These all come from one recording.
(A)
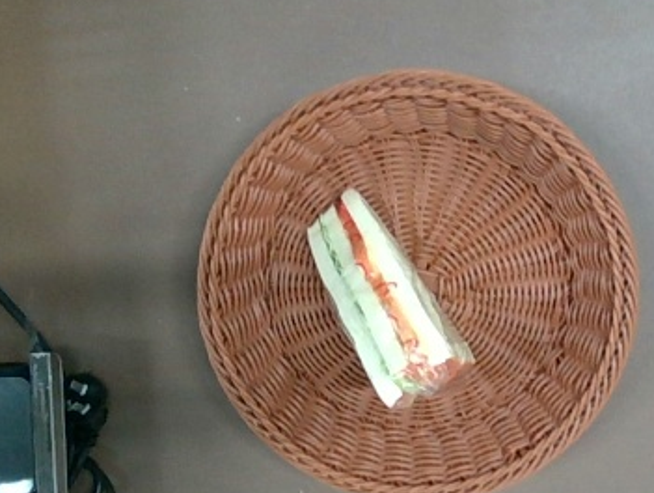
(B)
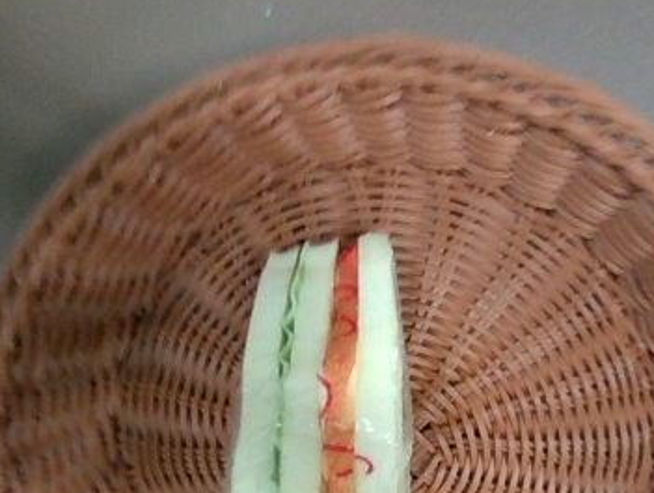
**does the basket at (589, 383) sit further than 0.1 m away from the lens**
yes

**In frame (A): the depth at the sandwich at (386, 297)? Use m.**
0.440 m

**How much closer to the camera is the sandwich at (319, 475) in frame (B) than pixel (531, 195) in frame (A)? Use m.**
0.295 m

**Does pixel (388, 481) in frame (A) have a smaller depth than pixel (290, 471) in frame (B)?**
no

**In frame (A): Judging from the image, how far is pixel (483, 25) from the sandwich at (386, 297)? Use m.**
0.205 m

